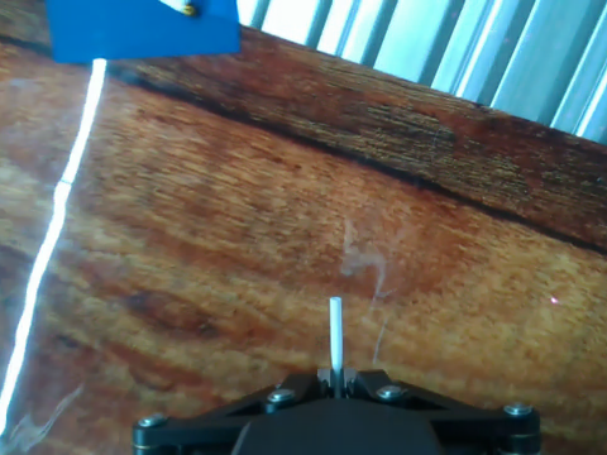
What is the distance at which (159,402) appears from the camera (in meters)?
0.455

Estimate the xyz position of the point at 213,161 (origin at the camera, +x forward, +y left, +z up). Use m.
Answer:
(0.407, 0.063, 0.047)

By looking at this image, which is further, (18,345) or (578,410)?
(18,345)

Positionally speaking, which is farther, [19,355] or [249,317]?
[19,355]

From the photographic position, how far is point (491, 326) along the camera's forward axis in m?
0.382

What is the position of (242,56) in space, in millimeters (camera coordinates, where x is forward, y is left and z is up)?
(388, 41, 115)

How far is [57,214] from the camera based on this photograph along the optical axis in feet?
1.458

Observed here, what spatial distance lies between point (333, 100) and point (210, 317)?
7.20 inches

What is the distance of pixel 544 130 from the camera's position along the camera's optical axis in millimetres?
352

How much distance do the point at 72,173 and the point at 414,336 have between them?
0.902 ft

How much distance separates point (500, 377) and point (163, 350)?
0.248 meters

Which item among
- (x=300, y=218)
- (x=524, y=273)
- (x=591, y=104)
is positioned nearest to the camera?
(x=591, y=104)

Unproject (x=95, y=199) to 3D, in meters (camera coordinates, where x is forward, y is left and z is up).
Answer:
(0.435, 0.152, 0.021)

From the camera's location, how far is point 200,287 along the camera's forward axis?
42.8cm

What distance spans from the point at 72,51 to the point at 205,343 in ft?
0.753

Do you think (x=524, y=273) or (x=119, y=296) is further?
(x=119, y=296)

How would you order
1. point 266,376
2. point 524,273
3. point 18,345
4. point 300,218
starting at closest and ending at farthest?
point 524,273 → point 300,218 → point 266,376 → point 18,345

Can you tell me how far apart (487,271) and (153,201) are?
241 mm

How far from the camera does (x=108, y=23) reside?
0.406 m

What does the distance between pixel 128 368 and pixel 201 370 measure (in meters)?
0.060

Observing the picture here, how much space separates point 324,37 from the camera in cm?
37.4

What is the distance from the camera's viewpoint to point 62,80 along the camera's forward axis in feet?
1.386

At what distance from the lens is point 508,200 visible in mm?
364
